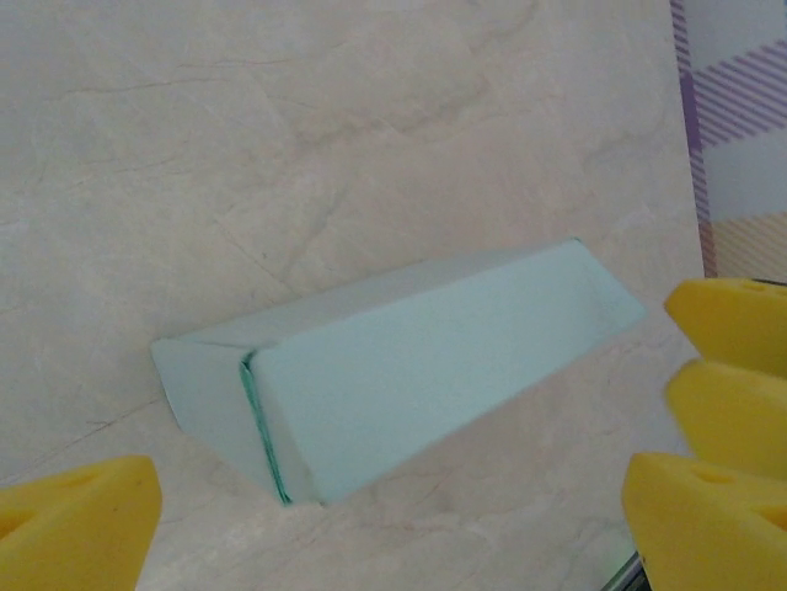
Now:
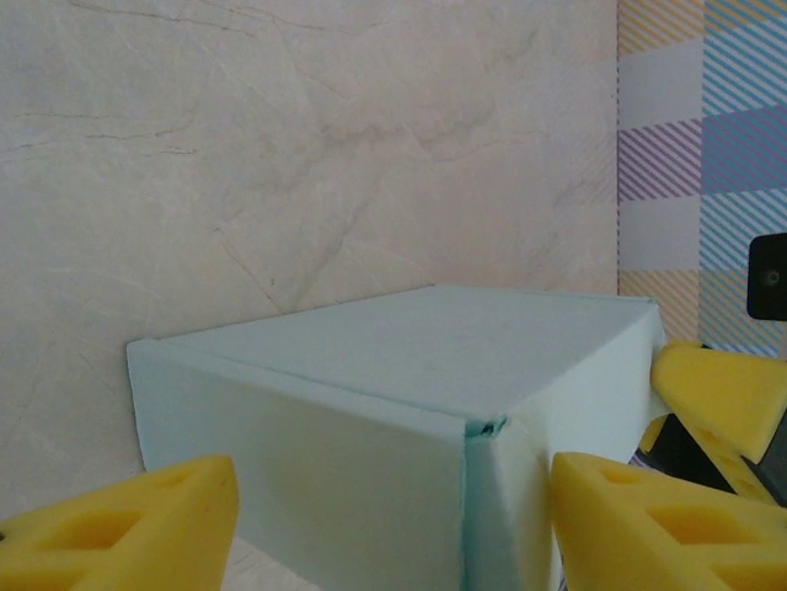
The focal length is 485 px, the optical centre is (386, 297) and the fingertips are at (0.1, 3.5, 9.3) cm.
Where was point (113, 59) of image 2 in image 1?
[128, 119]
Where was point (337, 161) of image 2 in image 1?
[314, 159]
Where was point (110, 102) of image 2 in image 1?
[128, 147]
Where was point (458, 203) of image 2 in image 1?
[451, 177]
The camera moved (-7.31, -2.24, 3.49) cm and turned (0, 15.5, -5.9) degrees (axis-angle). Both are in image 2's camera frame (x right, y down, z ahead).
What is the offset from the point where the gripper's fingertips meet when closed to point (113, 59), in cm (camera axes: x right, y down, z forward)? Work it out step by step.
Match in image 1: (128, 119)
Lens distortion: small
Corrected for the turn = (128, 119) rotated by (0, -15.5, 5.9) degrees = (-48, 43)
Disparity in x = -48 − 113 = -161 px
Pixels from centre = -48 − 386 = -434 px
Depth = (focal length × move right − pixels from centre × move ahead) / disparity = (485 × (-7.31) − (-434) × 3.49) / (-161) = (-3545.35 − (-1514.66)) / (-161) = -2030.69 / (-161) = 12.6 cm
Right of the camera ≈ -7.2 cm
Down from the camera ≈ -6.3 cm
Offset = (right, down, depth) − fingertips = (-7.2, -6.3, 12.6) − (0.1, 3.5, 9.3) = (-7.3, -9.8, 3.3) cm
Between the fingers? no
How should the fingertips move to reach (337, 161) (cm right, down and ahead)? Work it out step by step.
Match in image 1: (314, 159)
Lens distortion: small
Corrected for the turn = (314, 159) rotated by (0, -15.5, 5.9) degrees = (187, 134)
Disparity in x = 187 − 337 = -150 px
Pixels from centre = 187 − 386 = -199 px
Depth = (focal length × move right − pixels from centre × move ahead) / disparity = (485 × (-7.31) − (-199) × 3.49) / (-150) = (-3545.35 − (-694.51)) / (-150) = -2850.84 / (-150) = 19.0 cm
Right of the camera = (x − centre x) × depth / focal length = (337 − 386) × 19.0 / 485 = -1.9 cm
Down from the camera = (y − centre y) × depth / focal length = (161 − 297) × 19.0 / 485 = -5.3 cm
Offset = (right, down, depth) − fingertips = (-1.9, -5.3, 19.0) − (0.1, 3.5, 9.3) = (-2.0, -8.8, 9.7) cm
Between the fingers? no
